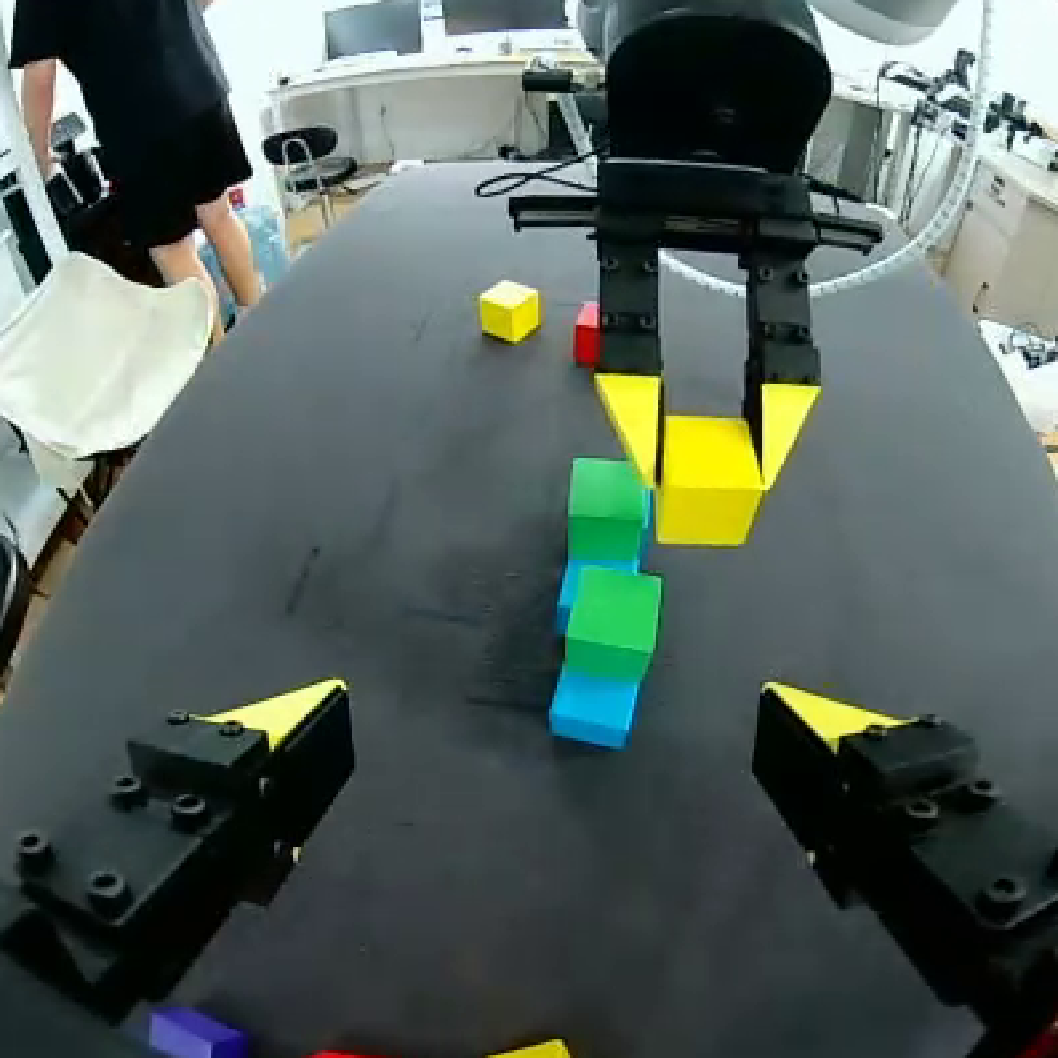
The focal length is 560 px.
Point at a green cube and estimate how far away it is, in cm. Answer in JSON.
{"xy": [616, 608], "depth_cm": 19.4}
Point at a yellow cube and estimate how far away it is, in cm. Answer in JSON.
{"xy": [510, 313], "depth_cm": 36.7}
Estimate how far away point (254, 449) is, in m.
0.327
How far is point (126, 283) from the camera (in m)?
1.033
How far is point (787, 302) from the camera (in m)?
0.174
